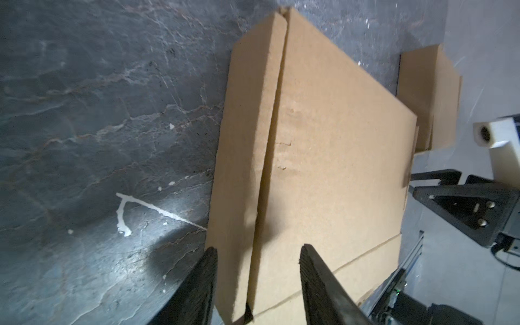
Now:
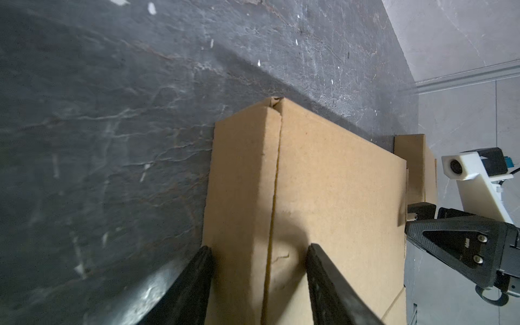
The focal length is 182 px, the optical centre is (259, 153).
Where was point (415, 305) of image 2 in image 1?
[422, 231]
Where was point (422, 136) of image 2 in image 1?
[436, 47]
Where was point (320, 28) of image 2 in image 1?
out of view
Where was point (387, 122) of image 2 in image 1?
[390, 35]
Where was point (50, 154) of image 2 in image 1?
out of view
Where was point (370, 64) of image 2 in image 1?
out of view
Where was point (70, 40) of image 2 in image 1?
out of view
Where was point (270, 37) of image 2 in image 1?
out of view
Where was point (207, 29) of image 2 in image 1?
out of view
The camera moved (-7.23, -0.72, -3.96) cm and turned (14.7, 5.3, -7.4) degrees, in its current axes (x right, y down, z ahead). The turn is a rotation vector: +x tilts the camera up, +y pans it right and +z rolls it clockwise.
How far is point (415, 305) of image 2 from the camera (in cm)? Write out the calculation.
Same point in image 1: (422, 231)
Lens distortion: small, but non-square pixels can throw off triangulation
Estimated depth ≈ 62.6 cm
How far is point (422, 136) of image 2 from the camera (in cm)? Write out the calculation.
Same point in image 1: (436, 47)
Lens distortion: small, but non-square pixels can throw off triangulation
Estimated depth ≈ 37.9 cm
